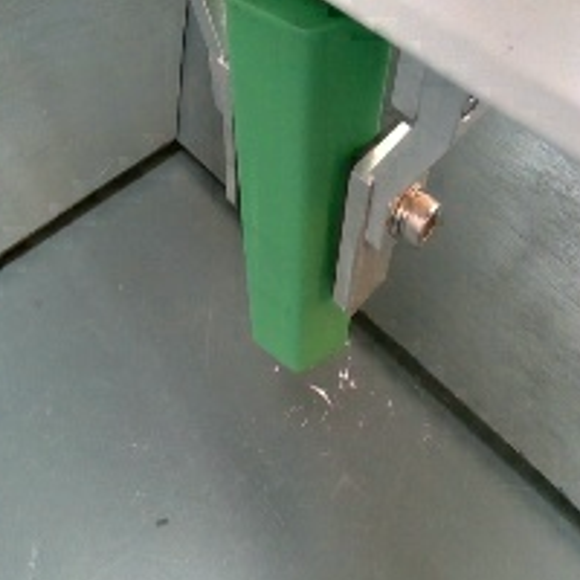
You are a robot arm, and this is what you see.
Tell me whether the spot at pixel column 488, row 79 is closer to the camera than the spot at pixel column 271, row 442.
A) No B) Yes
B
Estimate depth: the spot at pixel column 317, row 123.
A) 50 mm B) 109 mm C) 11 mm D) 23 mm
B
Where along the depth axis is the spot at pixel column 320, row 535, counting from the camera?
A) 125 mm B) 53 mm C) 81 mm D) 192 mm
D
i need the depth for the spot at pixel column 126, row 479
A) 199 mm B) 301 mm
A
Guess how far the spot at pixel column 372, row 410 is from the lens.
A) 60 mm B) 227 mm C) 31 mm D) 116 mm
B
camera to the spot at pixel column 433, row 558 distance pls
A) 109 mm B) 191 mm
B
